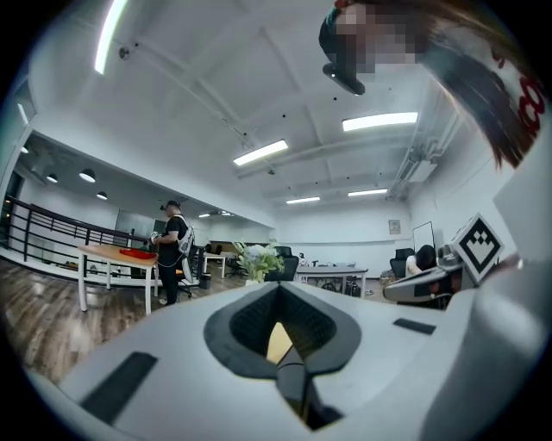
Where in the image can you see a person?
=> (175, 250)
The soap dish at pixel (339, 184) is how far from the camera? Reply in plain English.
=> I'd need a view that shows the soap dish, and this one doesn't.
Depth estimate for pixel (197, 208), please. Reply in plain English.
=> From where the picture was taken, pixel (197, 208) is about 5.29m away.
